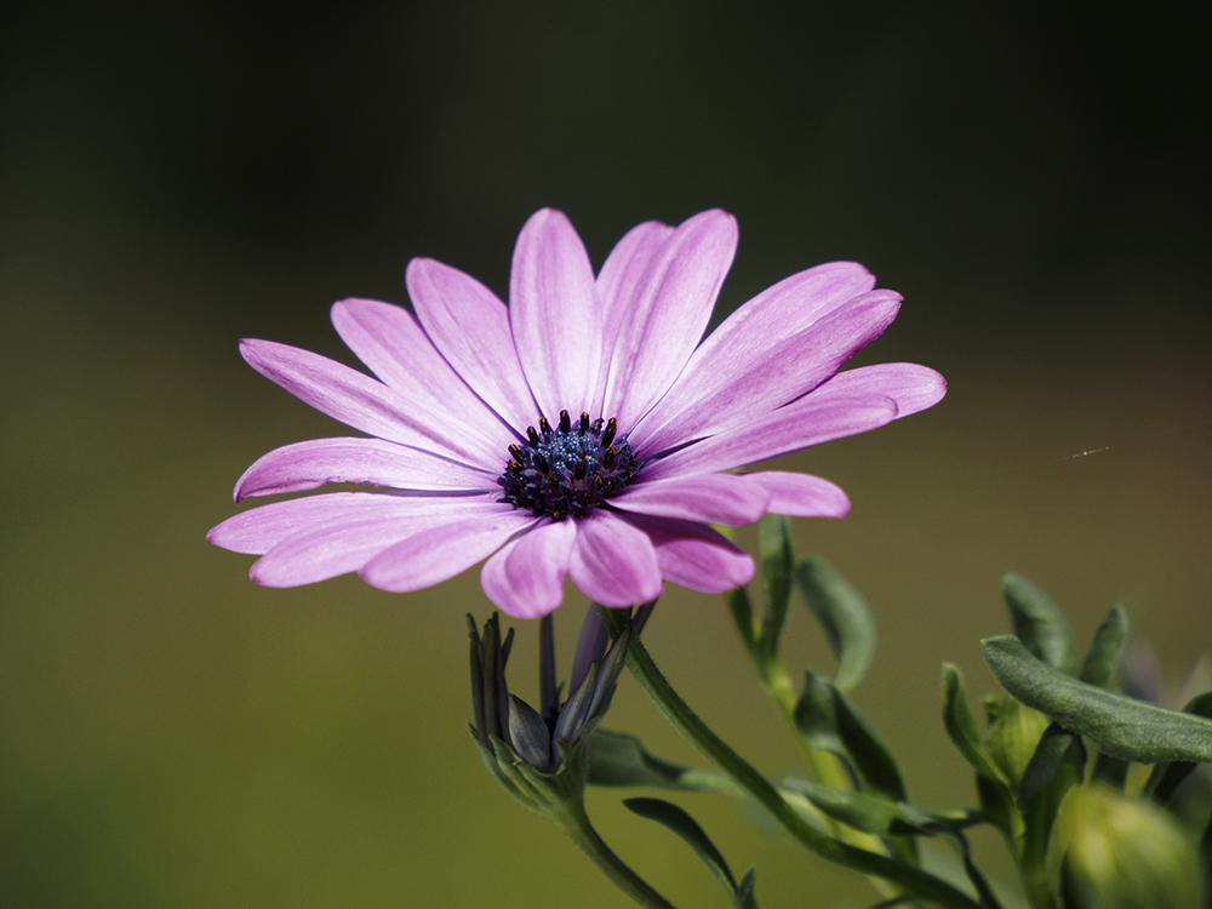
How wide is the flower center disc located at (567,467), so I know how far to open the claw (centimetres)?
1.2 centimetres
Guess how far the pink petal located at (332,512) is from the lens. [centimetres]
12.5 centimetres
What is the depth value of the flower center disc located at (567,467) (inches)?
5.6 inches
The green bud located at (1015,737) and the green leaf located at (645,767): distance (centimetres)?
3.1 centimetres
